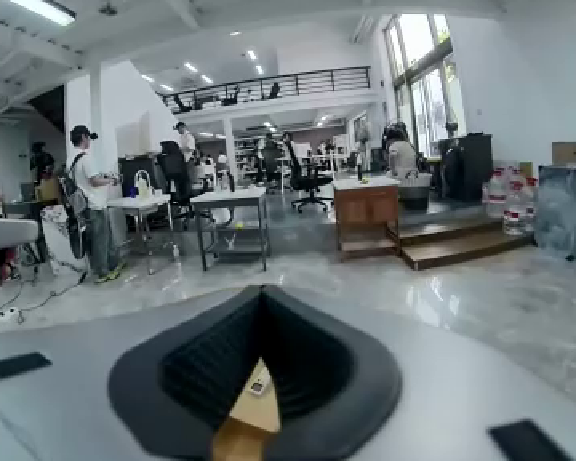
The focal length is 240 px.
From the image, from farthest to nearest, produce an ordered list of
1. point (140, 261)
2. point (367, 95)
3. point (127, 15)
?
1. point (367, 95)
2. point (140, 261)
3. point (127, 15)

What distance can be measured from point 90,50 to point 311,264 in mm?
3971

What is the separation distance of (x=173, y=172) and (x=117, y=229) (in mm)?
1113

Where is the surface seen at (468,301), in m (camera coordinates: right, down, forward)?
(1.302, 0.577, 1.619)

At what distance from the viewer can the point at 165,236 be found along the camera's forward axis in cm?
287.8

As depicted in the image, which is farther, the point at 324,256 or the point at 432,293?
the point at 324,256

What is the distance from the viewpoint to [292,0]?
6.085 feet

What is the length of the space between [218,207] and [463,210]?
9.215ft

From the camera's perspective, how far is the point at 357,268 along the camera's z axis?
2399 mm

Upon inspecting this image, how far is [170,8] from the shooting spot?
169.2 centimetres

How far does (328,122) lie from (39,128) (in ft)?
21.62

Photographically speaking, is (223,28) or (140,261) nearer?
(223,28)

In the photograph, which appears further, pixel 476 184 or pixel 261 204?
pixel 476 184

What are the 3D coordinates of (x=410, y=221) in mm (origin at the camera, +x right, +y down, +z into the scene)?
(1394, -55, 2682)

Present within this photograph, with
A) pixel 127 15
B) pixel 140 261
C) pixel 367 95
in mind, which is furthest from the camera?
pixel 367 95

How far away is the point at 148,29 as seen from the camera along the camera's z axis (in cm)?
194.6

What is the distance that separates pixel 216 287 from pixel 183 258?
0.92 m

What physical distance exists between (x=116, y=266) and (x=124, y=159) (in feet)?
4.62

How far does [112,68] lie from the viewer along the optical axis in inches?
96.20

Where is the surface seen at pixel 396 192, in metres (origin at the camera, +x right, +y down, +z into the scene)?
(1.040, -0.325, 2.238)

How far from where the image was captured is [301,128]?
555.6cm

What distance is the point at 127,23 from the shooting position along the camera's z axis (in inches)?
68.09

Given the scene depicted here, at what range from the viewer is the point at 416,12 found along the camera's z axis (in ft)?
6.30
